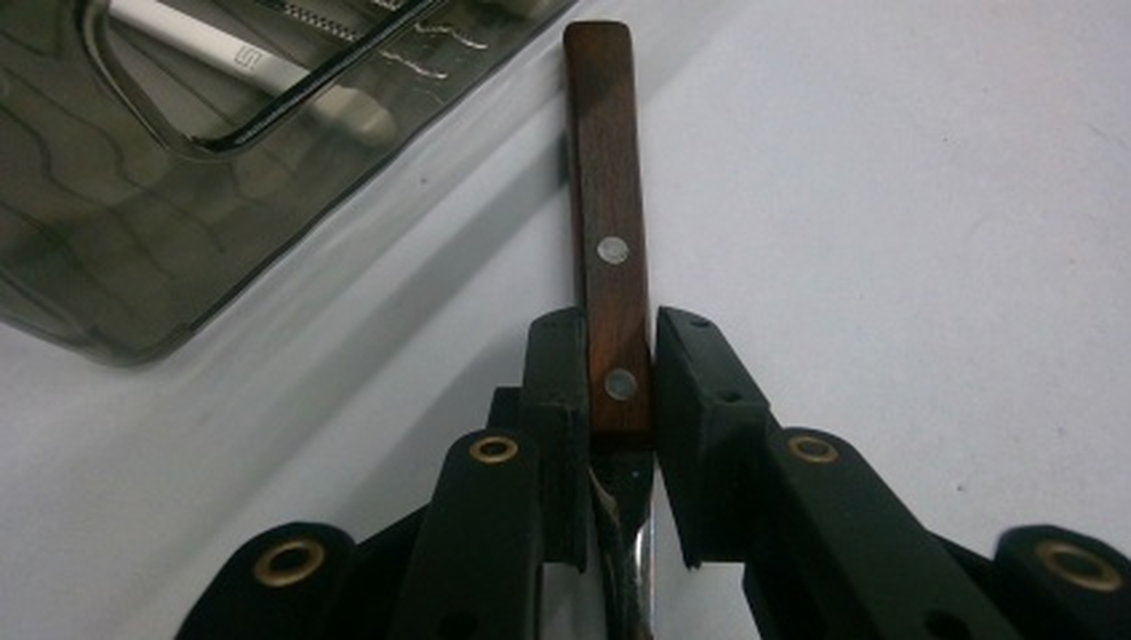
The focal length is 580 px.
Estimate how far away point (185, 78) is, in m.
0.13
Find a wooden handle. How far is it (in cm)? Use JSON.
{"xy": [598, 41], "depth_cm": 12.1}
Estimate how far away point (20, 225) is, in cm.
7.1
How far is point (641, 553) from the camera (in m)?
0.09
